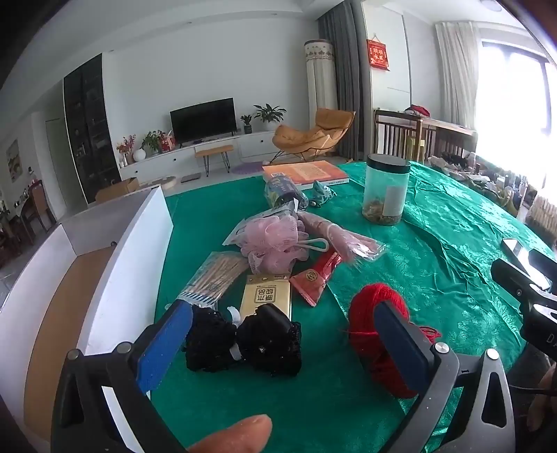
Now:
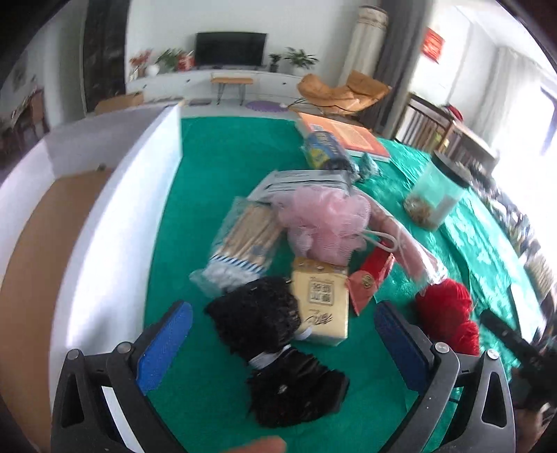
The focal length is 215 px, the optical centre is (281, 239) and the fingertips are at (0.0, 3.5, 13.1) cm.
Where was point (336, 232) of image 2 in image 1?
[277, 248]
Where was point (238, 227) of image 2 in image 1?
[208, 270]
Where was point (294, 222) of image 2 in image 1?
[250, 252]
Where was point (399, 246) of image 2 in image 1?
[330, 242]
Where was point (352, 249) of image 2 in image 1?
[292, 258]
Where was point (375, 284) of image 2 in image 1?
[320, 276]
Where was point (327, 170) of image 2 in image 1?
[278, 206]
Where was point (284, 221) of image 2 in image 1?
[244, 253]
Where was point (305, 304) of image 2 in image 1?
[252, 304]
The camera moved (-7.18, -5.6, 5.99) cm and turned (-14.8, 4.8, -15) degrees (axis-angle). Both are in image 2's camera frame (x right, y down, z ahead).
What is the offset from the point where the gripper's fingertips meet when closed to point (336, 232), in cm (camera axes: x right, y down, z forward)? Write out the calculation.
In image 1: (277, 248)
Lens distortion: small
Without the rotation = (277, 248) rotated by (14.8, -4.8, 15) degrees = (264, 188)
Shift in x = 264 - 336 = -72 px
Pixels from centre = 264 - 281 = -17 px
Depth = (focal length · move right - pixels from centre · move ahead) / shift = (215 · (-7.18) - (-17) · 5.99) / (-72) = (-1543.7 - (-101.83)) / (-72) = -1441.87 / (-72) = 20.0 cm
Right of the camera = (x - centre x) · depth / focal length = (336 - 281) · 20.0 / 215 = 5.1 cm
Down from the camera = (y - centre y) · depth / focal length = (232 - 239) · 20.0 / 215 = -0.7 cm
From the fingertips = (right, down, depth) - fingertips = (5.1, -0.7, 20.0) - (0.0, 3.5, 13.1) = (5.1, -4.2, 6.9) cm
If I closed now, would that point be between the fingertips? no
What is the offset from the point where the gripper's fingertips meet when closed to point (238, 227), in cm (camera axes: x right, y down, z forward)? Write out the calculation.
In image 1: (208, 270)
Lens distortion: too large to triangulate
Depth ≈ 20.7 cm
Right of the camera = (x - centre x) · depth / focal length = (238 - 281) · 20.7 / 215 = -4.1 cm
Down from the camera = (y - centre y) · depth / focal length = (227 - 239) · 20.7 / 215 = -1.2 cm
From the fingertips = (right, down, depth) - fingertips = (-4.1, -1.2, 20.7) - (0.0, 3.5, 13.1) = (-4.1, -4.7, 7.6) cm
If I closed now, would that point be between the fingertips? no
